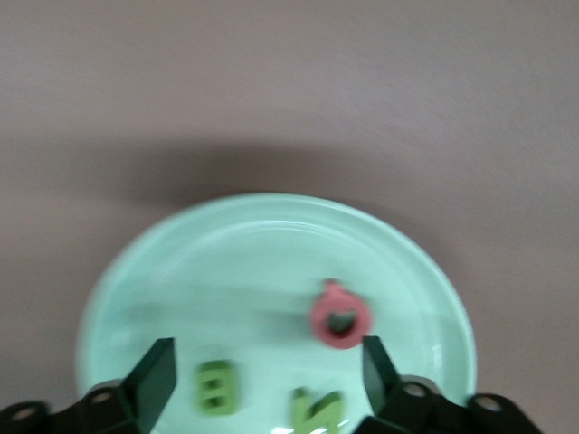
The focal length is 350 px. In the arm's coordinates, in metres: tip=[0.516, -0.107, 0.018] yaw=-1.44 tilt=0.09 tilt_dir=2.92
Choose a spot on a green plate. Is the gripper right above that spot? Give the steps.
Green plate: at (226, 276)
Where the gripper would land: (273, 317)
Gap right in the image ≈ -0.024 m
Gap up in the image ≈ 0.024 m
Image right, in the arm's axes = (cos(yaw), sin(yaw)) = (cos(-1.44), sin(-1.44)) = (0.130, -0.991)
Image up, in the arm's axes = (-sin(yaw), cos(yaw)) = (0.991, 0.130)
Move = gap right · image right + gap up · image up = -0.024 · (0.130, -0.991) + 0.024 · (0.991, 0.130) = (0.021, 0.027) m
New position = tip + move = (0.516, -0.107) + (0.021, 0.027) = (0.537, -0.080) m
Length of the move = √(0.021² + 0.027²) = 0.034 m
Lined up (within 0.02 m)? 0.034 ≥ 0.02, so no
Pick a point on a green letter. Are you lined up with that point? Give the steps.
Green letter: at (308, 418)
Where the gripper would land: (273, 317)
Gap right in the image ≈ 0.019 m
Gap up in the image ≈ -0.061 m
Image right, in the arm's axes = (cos(yaw), sin(yaw)) = (cos(-1.44), sin(-1.44)) = (0.130, -0.991)
Image up, in the arm's axes = (-sin(yaw), cos(yaw)) = (0.991, 0.130)
Move = gap right · image right + gap up · image up = 0.019 · (0.130, -0.991) + (-0.061) · (0.991, 0.130) = (-0.058, -0.027) m
New position = tip + move = (0.516, -0.107) + (-0.058, -0.027) = (0.458, -0.134) m
Length of the move = √((-0.058)² + (-0.027)²) = 0.064 m
Lined up (within 0.02 m)? 0.064 ≥ 0.02, so no
